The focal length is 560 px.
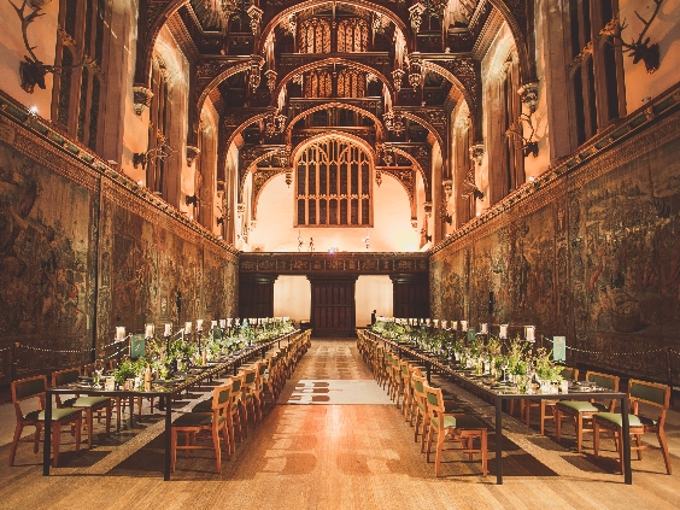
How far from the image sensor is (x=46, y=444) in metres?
5.25

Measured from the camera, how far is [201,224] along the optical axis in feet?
71.3

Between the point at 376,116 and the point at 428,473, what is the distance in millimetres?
23351

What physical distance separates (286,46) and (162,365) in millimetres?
19504

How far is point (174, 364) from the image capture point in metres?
7.51

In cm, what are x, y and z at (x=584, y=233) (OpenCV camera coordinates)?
(464, -41, 1070)

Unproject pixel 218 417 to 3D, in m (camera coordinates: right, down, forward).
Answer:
(-1.30, 1.74, 5.91)

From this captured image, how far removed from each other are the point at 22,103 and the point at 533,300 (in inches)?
443

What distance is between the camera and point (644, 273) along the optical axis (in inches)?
336

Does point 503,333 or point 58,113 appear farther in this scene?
point 58,113

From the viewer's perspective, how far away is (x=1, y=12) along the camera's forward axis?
27.9 ft

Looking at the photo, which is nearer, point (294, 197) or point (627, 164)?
point (627, 164)

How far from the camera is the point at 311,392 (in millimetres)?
11215

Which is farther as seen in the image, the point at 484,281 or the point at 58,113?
the point at 484,281

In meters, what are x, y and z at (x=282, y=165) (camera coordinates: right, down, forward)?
(-3.32, -5.16, 32.11)

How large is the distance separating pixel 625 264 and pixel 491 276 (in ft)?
25.9

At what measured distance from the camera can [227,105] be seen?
24.7m

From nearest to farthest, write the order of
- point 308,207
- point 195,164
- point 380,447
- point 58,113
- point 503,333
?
point 380,447, point 503,333, point 58,113, point 195,164, point 308,207

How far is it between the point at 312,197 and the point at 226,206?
824 cm

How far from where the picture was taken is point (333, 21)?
22.8m

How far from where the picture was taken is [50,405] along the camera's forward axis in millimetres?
5269

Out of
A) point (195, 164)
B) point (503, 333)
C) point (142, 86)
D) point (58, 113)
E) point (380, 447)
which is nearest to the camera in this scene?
point (380, 447)

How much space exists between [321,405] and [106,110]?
29.2 ft
